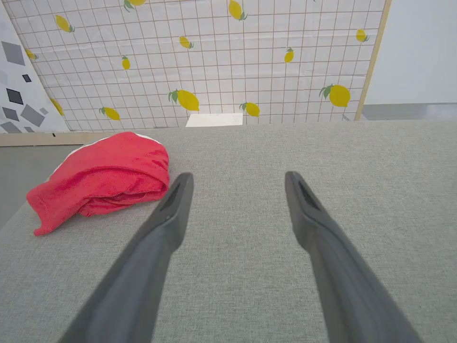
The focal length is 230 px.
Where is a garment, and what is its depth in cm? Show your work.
Position in the image: (111, 175)
Endpoints: (27, 200), (168, 157)
Size in the image = sqrt((168 - 27)^2 + (200 - 157)^2) = 147 px
True size: about 17.7 cm
Distance = focal length * true size / size in the image = 230 * 17.7 / 147 = 27.7 cm
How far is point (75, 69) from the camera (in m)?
0.87
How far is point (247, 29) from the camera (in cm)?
75.8
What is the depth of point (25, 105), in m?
0.97
